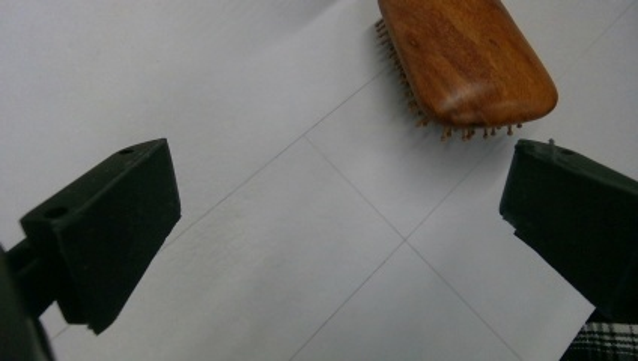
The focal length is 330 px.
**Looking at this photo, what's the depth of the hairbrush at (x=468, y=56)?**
approximately 0.182 meters

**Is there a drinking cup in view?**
No, there is no drinking cup in view.

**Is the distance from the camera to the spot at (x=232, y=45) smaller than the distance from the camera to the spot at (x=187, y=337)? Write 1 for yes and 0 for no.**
0

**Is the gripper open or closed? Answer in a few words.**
It is open.

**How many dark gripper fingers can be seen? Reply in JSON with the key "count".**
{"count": 2}

